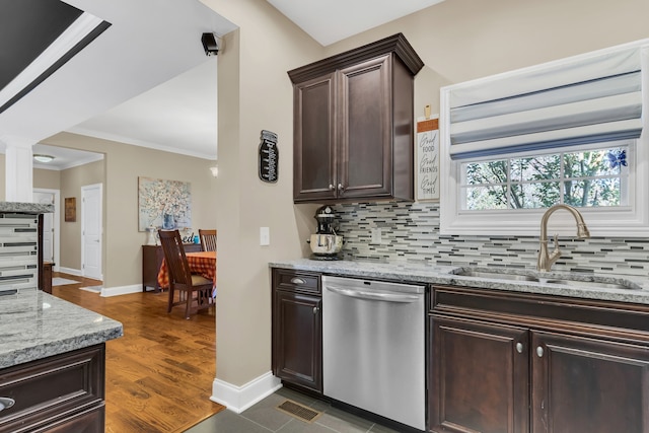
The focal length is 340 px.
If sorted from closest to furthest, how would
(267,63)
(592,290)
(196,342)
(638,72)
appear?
(592,290) < (638,72) < (267,63) < (196,342)

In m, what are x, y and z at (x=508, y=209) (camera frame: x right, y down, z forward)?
(1.18, -0.05, 2.18)

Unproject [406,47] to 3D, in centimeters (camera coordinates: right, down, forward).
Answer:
(54, -111, 224)

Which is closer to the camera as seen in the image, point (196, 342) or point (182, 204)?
point (196, 342)

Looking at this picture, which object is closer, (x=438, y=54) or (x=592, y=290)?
(x=592, y=290)

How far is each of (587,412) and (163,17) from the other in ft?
9.61

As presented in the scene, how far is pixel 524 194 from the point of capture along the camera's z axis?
2168mm

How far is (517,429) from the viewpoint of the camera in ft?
5.06

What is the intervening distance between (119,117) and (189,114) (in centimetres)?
98

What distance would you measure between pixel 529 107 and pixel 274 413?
7.89ft

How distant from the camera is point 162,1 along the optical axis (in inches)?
74.2

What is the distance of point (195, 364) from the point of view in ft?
9.08

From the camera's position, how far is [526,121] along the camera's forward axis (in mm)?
2045

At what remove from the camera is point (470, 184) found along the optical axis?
234 cm

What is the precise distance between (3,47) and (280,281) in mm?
3083

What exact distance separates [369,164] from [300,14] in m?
1.26

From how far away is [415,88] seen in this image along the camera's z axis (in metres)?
2.47

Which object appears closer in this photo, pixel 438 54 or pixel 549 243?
pixel 549 243

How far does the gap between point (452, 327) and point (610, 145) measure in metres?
1.35

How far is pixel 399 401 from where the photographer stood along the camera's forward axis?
72.6 inches

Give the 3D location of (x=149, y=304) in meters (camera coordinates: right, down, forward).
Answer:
(-2.48, 1.25, 4.82)

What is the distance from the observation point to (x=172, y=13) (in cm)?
200

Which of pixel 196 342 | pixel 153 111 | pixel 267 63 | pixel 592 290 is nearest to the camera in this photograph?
pixel 592 290
